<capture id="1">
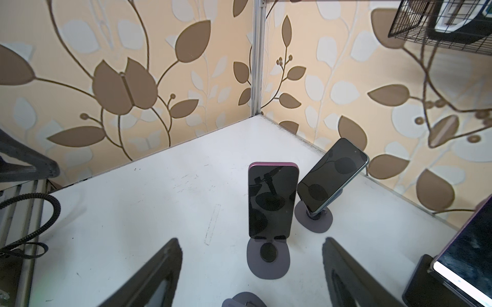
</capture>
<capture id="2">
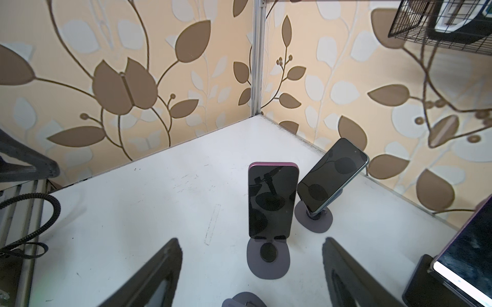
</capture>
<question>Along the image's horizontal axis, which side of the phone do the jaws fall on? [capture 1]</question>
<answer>Left</answer>
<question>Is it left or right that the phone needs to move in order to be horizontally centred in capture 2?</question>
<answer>Left</answer>
